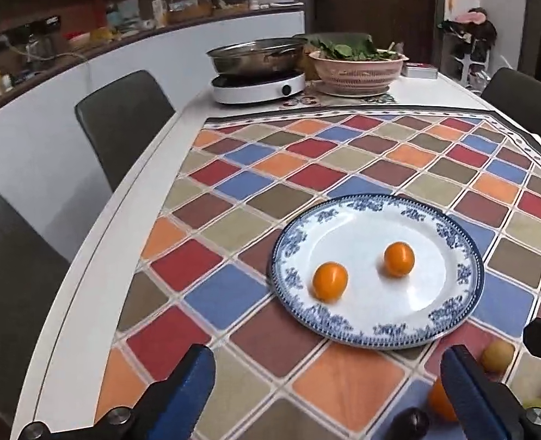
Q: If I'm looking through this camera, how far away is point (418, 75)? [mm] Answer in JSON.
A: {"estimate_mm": 966}
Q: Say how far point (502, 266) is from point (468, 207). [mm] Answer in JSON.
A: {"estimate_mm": 111}
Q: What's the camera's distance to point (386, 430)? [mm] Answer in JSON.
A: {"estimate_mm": 194}
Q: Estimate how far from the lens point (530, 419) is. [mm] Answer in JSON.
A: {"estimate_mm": 52}
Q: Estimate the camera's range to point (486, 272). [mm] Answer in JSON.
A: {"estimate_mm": 295}
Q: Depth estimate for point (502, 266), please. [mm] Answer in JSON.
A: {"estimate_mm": 297}
